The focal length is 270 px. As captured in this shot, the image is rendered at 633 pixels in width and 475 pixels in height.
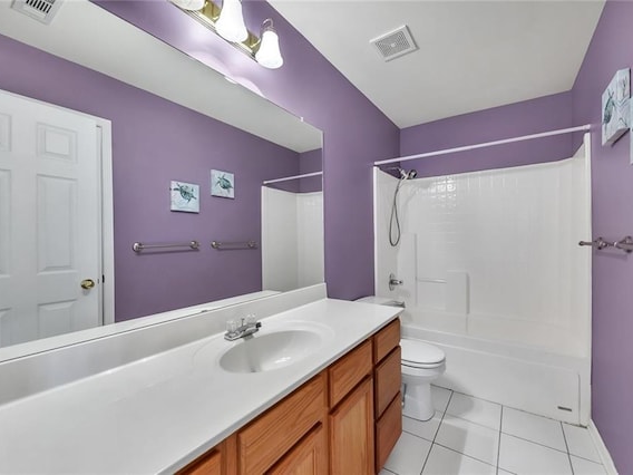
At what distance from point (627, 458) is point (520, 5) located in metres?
2.26

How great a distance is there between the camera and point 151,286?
1.01 meters

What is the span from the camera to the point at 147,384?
2.49 ft

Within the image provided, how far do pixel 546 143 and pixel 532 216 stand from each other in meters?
0.66

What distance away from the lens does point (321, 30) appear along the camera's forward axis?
5.34ft

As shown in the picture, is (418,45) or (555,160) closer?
(418,45)

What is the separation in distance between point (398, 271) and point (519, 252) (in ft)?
3.71

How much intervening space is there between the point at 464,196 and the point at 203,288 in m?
2.54

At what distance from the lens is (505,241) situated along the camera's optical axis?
2.46m

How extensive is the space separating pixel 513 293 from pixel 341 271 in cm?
175

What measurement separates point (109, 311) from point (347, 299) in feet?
4.71

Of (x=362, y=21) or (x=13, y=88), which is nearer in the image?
(x=13, y=88)

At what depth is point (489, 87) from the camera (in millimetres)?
2159

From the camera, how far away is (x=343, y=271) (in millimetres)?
1985

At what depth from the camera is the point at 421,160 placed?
2.87 metres

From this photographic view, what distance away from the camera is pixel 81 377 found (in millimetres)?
806

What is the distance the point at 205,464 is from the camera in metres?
0.55

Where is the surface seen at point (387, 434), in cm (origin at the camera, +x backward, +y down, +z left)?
(-133, 99, -36)

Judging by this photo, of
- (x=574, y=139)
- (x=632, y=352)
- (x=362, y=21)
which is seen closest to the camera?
(x=632, y=352)

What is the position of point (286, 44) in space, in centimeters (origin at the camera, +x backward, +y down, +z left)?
(-157, -112, 16)

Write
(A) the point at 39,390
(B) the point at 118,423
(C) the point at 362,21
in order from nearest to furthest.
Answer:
(B) the point at 118,423 → (A) the point at 39,390 → (C) the point at 362,21

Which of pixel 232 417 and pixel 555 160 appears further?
pixel 555 160

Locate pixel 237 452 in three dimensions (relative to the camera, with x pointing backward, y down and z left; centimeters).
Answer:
(-62, 49, 18)
